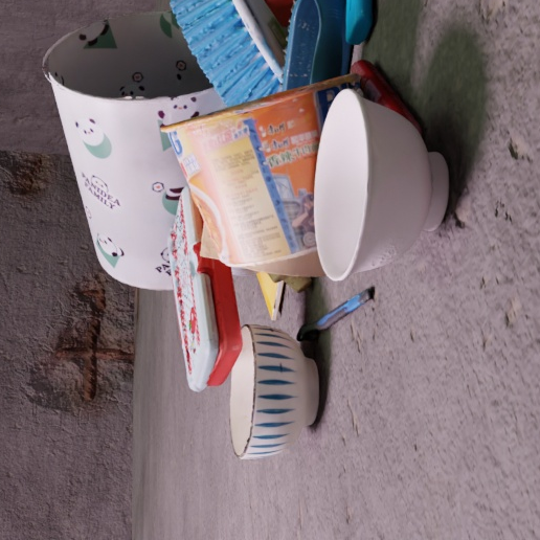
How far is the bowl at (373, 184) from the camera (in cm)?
59.6
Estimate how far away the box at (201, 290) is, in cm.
91.9
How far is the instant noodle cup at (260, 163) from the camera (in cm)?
71.1
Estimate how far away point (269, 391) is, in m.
0.823
